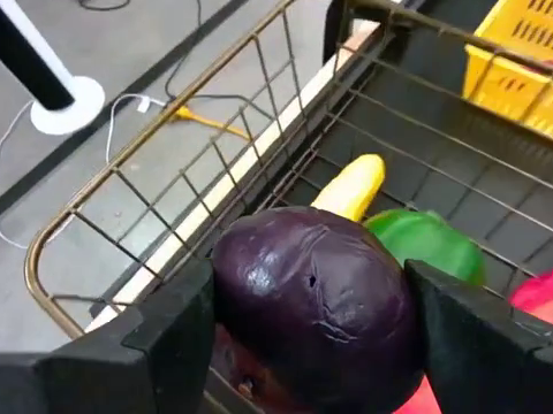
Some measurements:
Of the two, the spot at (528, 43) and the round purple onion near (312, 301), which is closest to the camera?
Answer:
The round purple onion near (312, 301), by the look of it.
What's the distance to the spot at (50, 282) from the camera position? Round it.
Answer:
46 in or so.
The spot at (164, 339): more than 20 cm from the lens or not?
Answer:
nope
